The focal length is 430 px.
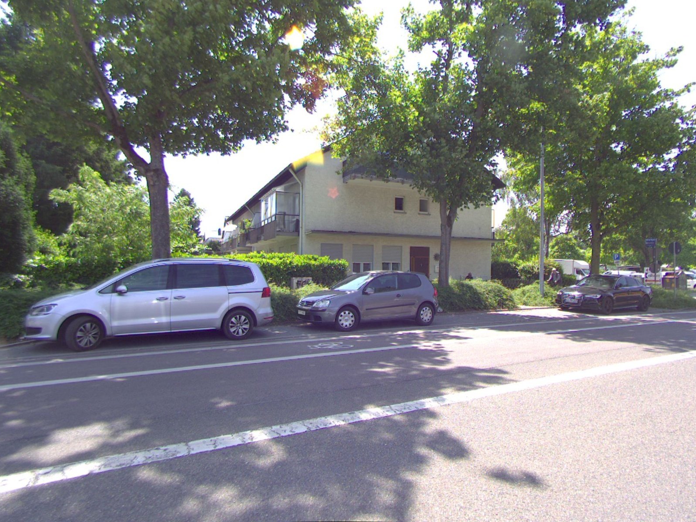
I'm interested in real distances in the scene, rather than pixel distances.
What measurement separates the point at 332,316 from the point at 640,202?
1802cm

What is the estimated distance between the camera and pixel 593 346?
7935mm

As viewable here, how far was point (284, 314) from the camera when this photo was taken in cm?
1208

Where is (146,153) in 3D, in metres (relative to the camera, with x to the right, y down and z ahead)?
(-5.42, -2.76, 11.47)

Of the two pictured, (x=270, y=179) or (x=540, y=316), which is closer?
(x=540, y=316)

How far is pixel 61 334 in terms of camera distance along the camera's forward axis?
769 cm

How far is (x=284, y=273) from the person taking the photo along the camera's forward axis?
16.8 m

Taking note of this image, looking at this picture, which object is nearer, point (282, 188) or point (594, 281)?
point (594, 281)

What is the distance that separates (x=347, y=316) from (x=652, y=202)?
1863cm

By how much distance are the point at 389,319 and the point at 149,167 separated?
773 centimetres

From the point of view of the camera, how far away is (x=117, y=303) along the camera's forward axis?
319 inches

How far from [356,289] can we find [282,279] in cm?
644

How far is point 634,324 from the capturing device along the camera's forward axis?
37.8 feet

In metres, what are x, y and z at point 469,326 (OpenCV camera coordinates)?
(3.15, 1.62, 11.14)

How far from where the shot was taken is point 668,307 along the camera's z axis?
1846 centimetres

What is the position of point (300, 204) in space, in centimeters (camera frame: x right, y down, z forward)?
(-251, -286, 2254)

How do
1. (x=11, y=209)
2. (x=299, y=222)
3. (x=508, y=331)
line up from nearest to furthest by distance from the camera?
(x=508, y=331)
(x=11, y=209)
(x=299, y=222)

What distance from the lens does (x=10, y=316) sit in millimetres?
9057

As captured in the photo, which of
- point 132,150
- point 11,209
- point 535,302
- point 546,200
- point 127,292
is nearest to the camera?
point 127,292

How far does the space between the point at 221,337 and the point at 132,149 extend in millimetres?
6002

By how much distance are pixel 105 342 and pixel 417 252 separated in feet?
61.5

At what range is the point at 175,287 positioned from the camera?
8.69m

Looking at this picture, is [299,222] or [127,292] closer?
[127,292]
